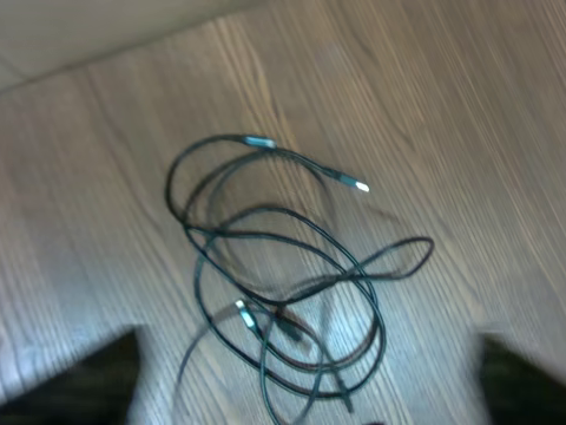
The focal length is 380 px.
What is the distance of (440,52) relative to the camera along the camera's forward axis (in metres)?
0.430

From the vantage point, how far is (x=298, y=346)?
39.8 cm

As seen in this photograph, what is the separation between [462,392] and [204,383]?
275 mm

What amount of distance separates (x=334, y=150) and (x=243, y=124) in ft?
0.334

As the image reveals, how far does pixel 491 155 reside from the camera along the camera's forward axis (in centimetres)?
42.1

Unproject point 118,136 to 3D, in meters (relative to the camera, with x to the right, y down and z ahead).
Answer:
(-0.170, -0.079, 0.414)

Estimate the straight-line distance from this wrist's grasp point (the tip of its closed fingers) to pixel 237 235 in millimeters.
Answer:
314

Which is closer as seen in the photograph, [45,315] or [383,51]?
[45,315]

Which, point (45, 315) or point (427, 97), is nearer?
point (45, 315)

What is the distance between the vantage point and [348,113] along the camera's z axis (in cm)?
42.1

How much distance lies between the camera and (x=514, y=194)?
1.369 feet

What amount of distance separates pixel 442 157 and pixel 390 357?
227 millimetres

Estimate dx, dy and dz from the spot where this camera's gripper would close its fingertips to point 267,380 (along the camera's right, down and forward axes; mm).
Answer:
(-23, 139, 301)

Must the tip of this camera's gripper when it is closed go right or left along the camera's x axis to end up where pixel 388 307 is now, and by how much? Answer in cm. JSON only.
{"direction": "right", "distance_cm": 10.7}

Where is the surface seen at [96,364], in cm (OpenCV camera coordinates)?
(-3.5, 2.8, 7.4)

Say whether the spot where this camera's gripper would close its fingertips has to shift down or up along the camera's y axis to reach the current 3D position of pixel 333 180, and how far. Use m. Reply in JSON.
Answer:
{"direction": "up", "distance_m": 0.069}

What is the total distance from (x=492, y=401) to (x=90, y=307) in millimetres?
403

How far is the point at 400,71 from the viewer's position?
42.6 cm

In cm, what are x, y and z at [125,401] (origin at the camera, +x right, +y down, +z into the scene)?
(-3.4, 4.1, 8.5)

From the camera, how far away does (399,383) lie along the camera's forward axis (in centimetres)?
39.8

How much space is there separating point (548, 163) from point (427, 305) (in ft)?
0.728

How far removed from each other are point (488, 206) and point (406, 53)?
0.198m

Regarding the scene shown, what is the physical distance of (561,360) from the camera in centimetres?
40.2

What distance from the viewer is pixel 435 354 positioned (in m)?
0.401
